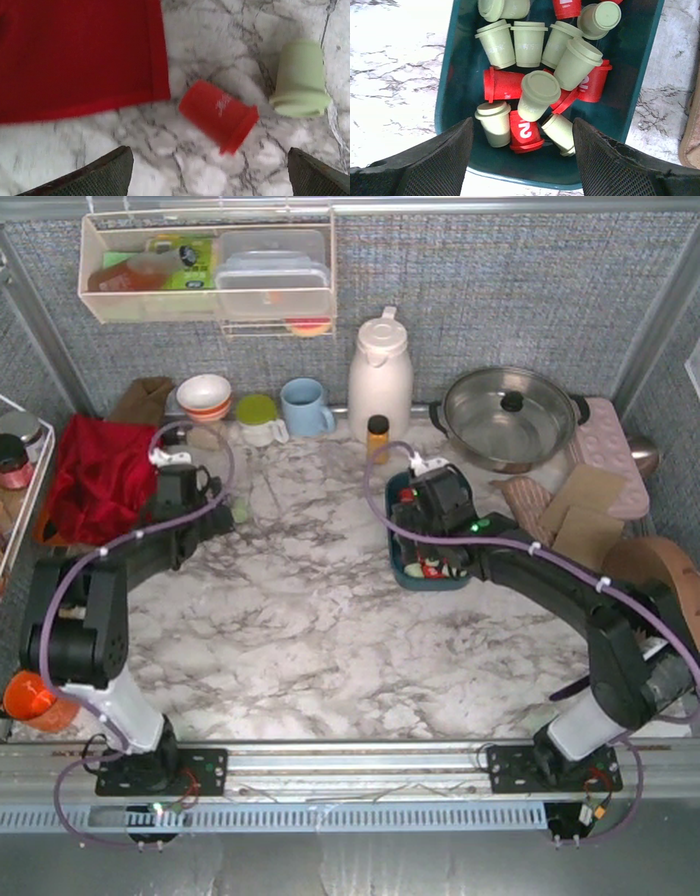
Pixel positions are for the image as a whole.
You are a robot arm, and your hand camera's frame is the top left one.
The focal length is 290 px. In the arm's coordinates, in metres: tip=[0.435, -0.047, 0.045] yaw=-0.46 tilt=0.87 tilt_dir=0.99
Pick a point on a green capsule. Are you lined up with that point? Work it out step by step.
Green capsule: at (299, 79)
Where the gripper would land, going straight down: (194, 145)
Gap right in the picture ≈ 0.061 m
Gap up in the picture ≈ 0.040 m
Picture right, in the arm's axes = (cos(yaw), sin(yaw)) = (cos(-0.46), sin(-0.46)) = (0.896, -0.444)
Picture up, in the arm's axes = (-sin(yaw), cos(yaw)) = (0.444, 0.896)
Move = gap right · picture right + gap up · picture up = 0.061 · (0.896, -0.444) + 0.040 · (0.444, 0.896) = (0.072, 0.009) m
Target = tip + move = (0.435, -0.047) + (0.072, 0.009) = (0.507, -0.038) m
Length of the move = √(0.072² + 0.009²) = 0.073 m
Lined up (within 0.02 m)? 0.073 ≥ 0.02, so no
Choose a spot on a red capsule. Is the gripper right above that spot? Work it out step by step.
Red capsule: at (218, 114)
Where the gripper would land, going straight down: (194, 145)
Gap right in the picture ≈ 0.013 m
Gap up in the picture ≈ 0.020 m
Picture right, in the arm's axes = (cos(yaw), sin(yaw)) = (cos(-0.46), sin(-0.46)) = (0.896, -0.444)
Picture up, in the arm's axes = (-sin(yaw), cos(yaw)) = (0.444, 0.896)
Move = gap right · picture right + gap up · picture up = 0.013 · (0.896, -0.444) + 0.020 · (0.444, 0.896) = (0.021, 0.012) m
Target = tip + move = (0.435, -0.047) + (0.021, 0.012) = (0.456, -0.035) m
Length of the move = √(0.021² + 0.012²) = 0.024 m
Lined up (within 0.02 m)? 0.024 ≥ 0.02, so no
